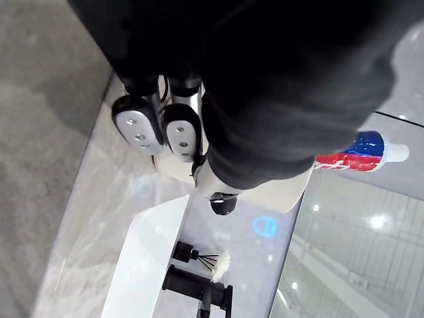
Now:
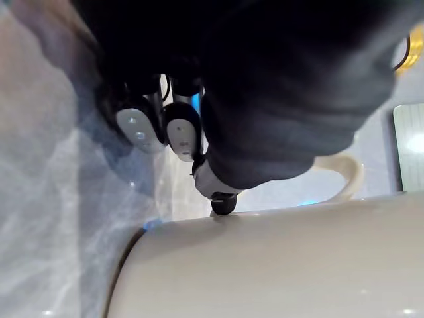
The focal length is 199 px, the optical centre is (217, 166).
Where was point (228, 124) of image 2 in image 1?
on the gripper
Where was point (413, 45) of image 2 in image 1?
hidden
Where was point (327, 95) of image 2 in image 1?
on the gripper
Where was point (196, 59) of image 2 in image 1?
on the gripper
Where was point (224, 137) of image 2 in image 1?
on the gripper
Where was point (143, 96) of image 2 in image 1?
on the gripper
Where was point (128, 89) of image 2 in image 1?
on the gripper
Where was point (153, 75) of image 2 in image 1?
on the gripper
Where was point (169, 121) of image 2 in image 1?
on the gripper
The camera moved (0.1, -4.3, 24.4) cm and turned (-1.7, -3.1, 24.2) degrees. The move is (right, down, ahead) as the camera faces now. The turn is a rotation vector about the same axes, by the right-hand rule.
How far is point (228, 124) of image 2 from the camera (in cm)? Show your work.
In image 1: it moves with the camera, so can't triangulate
Depth ~ 6.1 cm
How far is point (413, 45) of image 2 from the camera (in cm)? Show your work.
In image 1: hidden, so can't triangulate
Depth ~ 19.7 cm
